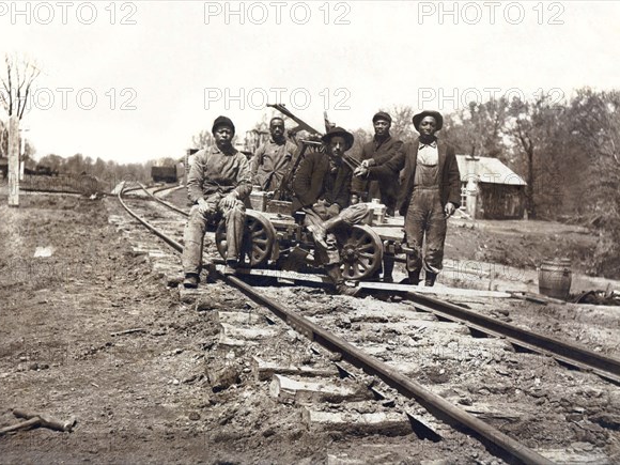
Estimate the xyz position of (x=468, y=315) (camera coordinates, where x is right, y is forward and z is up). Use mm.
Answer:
(1632, 6354, -857)

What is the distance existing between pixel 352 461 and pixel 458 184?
5.59 metres

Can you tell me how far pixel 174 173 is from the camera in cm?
5317

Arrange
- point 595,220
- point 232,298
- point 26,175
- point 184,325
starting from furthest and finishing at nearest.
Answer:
1. point 26,175
2. point 595,220
3. point 232,298
4. point 184,325

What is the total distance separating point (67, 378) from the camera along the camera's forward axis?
4157 mm

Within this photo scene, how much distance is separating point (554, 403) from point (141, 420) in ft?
8.47

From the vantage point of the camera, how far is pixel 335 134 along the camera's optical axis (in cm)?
795

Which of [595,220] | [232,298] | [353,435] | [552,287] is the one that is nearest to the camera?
[353,435]

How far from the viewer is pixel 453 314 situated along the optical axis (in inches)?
259

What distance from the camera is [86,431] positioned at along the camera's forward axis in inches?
129

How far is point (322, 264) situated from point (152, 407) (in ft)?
14.8

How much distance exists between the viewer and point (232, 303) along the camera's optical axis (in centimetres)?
612

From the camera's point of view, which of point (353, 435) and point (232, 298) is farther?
point (232, 298)

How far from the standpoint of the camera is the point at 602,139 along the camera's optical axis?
28382 millimetres

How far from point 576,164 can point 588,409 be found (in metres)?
53.9

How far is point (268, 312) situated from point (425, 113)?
139 inches

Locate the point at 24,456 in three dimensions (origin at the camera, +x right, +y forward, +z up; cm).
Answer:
(-137, 295, -107)

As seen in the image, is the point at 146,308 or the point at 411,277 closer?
the point at 146,308

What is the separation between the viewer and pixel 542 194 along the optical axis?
168ft

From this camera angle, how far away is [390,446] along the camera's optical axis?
312 cm

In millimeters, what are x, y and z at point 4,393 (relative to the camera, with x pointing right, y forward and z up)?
(-1896, 3835, -1003)

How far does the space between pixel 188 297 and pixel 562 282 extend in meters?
6.76

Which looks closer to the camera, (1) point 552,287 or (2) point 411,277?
(2) point 411,277
